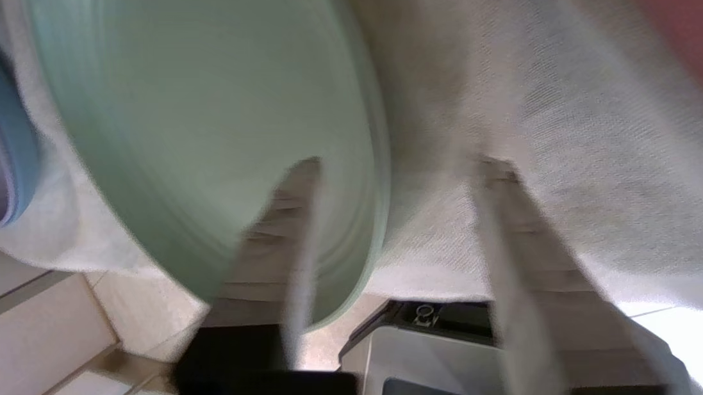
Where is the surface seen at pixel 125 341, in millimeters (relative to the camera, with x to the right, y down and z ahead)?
(-842, 538, 1578)

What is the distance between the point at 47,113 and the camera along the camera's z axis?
0.254 meters

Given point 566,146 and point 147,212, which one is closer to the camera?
point 566,146

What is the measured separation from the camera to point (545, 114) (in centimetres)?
10.6

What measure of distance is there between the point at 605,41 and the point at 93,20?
7.40 inches

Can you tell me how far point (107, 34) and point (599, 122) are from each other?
18.9 centimetres

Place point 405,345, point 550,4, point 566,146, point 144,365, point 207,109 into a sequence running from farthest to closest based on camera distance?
point 144,365 > point 405,345 > point 207,109 > point 566,146 > point 550,4

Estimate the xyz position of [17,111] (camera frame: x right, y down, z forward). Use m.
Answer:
(-0.207, -0.054, 0.262)

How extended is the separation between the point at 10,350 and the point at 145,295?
0.399 metres

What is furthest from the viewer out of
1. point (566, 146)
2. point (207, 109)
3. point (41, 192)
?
point (41, 192)

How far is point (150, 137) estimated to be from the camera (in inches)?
7.91

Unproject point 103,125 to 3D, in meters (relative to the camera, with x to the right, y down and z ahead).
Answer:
(-0.116, -0.034, 0.198)

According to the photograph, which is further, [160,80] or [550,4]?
[160,80]

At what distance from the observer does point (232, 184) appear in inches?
7.71

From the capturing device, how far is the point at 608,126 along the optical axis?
0.102 meters

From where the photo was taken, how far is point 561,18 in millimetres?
92

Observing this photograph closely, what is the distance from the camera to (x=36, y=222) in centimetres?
32.9

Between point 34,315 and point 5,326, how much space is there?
7.8 cm

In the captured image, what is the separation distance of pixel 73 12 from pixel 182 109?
5.6 centimetres

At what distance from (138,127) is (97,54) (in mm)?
35

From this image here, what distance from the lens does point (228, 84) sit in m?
0.163

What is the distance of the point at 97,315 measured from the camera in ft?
4.988
